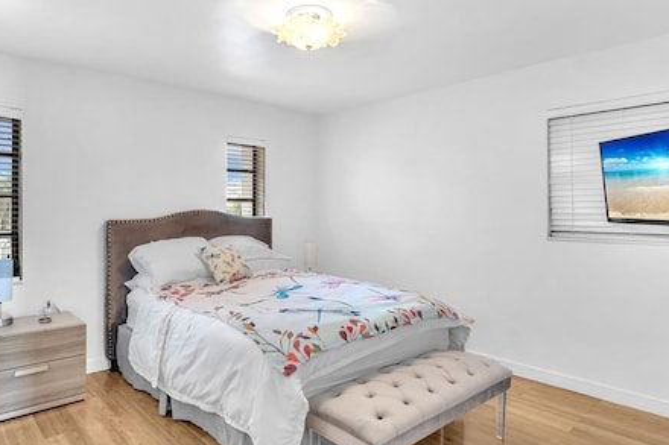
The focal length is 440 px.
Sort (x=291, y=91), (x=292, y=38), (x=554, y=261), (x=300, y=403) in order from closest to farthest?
(x=300, y=403) < (x=292, y=38) < (x=554, y=261) < (x=291, y=91)

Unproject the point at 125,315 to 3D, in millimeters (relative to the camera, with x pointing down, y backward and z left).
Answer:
(801, -3641, 1809)

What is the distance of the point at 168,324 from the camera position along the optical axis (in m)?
2.87

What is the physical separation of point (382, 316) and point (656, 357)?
2074 mm

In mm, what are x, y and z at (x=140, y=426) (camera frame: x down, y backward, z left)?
(1314, -2723, 1254)

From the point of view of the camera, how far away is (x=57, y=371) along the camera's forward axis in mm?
2897

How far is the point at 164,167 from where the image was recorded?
4082 millimetres

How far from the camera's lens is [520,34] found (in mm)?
3140

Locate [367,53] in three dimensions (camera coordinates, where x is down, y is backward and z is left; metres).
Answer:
(-1.29, -3.42, -0.24)

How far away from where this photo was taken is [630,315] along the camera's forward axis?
3.38 metres

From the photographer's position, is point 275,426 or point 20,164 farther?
point 20,164

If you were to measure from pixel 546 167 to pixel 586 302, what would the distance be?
1.10m

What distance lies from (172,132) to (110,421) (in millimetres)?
2576

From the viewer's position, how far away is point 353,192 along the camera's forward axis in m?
5.20

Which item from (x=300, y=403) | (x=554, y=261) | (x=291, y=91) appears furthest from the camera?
(x=291, y=91)

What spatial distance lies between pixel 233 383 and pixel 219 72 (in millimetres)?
2631

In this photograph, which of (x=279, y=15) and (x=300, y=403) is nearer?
(x=300, y=403)

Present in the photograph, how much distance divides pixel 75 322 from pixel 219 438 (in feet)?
4.69

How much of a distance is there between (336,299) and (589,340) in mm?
2033

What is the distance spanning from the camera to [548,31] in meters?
3.11

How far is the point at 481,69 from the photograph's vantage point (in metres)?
3.86

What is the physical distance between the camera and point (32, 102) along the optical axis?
327cm

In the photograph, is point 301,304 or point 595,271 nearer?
point 301,304
